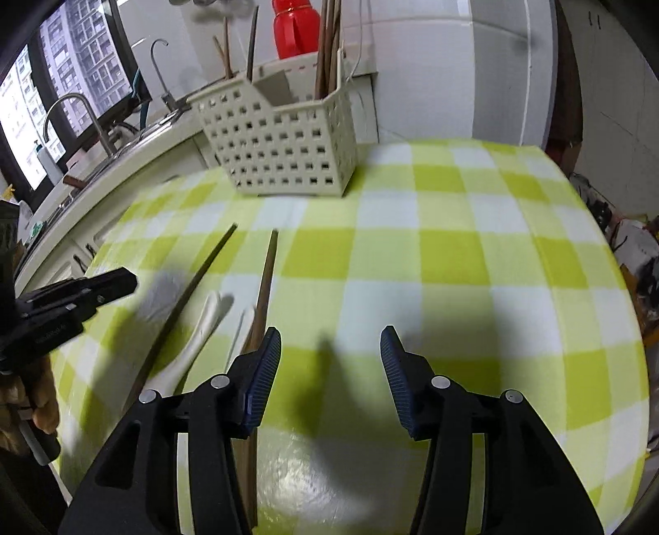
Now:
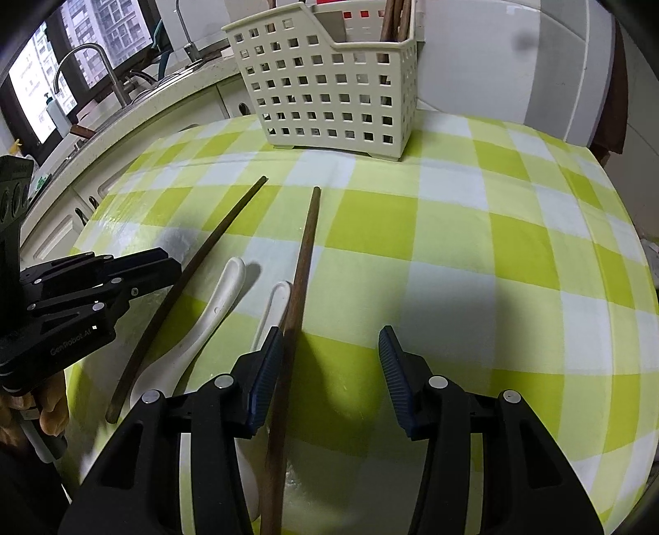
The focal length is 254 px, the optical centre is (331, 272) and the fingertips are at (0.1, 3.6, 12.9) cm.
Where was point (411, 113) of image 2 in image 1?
[351, 153]
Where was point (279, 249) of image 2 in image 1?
[247, 282]
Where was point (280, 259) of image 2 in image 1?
[248, 290]
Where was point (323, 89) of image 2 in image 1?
[271, 146]
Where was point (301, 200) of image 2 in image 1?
[263, 241]
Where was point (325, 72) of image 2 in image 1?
[270, 131]
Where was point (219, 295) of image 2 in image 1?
[203, 321]
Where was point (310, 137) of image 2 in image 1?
[268, 186]
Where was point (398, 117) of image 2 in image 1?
[333, 161]
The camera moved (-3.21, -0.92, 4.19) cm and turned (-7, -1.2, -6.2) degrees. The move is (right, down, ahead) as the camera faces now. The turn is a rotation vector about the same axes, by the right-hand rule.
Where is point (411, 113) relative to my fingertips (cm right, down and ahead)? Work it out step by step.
In image 1: (351, 153)
Lens distortion: too large to triangulate
Depth ≈ 19.1 cm
Right of the camera ≈ 7.3 cm
Down from the camera ≈ -14.5 cm
From the fingertips = (right, down, depth) - fingertips = (7.3, -14.5, 19.1) - (0.1, 3.6, 12.9) = (7.2, -18.1, 6.2) cm
Is that point where the fingertips would close? no
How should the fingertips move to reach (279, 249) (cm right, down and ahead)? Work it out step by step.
In image 1: (247, 282)
Lens distortion: too large to triangulate
Depth ≈ 17.1 cm
Right of the camera = (x - centre x) * depth / focal length = (279 - 331) * 17.1 / 254 = -3.5 cm
Down from the camera = (y - centre y) * depth / focal length = (249 - 272) * 17.1 / 254 = -1.5 cm
From the fingertips = (right, down, depth) - fingertips = (-3.5, -1.5, 17.1) - (0.1, 3.6, 12.9) = (-3.6, -5.1, 4.2) cm
Is that point where the fingertips would close? no
